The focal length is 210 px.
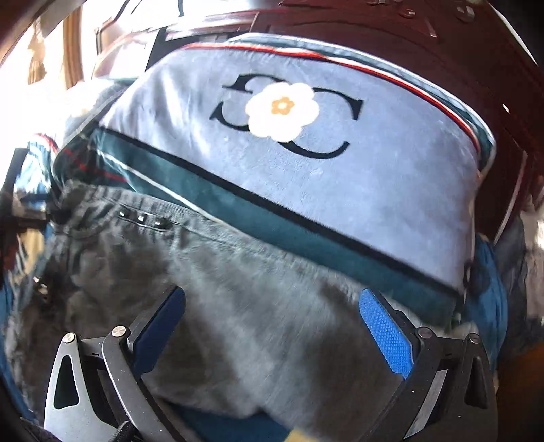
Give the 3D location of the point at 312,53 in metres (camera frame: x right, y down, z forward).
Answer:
(0.068, -0.275, 0.243)

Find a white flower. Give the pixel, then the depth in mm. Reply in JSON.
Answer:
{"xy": [282, 108], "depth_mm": 224}

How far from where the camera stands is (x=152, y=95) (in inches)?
10.38

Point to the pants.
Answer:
(238, 306)

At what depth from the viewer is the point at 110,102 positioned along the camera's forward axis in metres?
0.300

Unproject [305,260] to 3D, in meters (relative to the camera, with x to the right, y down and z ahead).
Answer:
(0.035, 0.032, 0.200)

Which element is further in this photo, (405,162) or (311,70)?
(311,70)

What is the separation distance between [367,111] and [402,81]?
0.425ft

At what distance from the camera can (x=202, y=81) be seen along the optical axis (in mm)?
255

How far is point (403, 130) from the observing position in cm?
18.5

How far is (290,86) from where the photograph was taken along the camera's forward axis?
226 millimetres

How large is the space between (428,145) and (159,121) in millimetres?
370

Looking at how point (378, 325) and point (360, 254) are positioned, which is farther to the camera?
point (360, 254)

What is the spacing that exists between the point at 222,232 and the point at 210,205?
0.047 meters

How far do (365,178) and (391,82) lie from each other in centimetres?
17.9

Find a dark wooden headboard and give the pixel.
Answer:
[424,61]

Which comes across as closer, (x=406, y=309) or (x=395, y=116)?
(x=406, y=309)

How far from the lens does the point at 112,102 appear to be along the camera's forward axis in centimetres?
30.2

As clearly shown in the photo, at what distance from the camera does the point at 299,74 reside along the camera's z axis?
227 mm

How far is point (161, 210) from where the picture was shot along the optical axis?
0.236 m
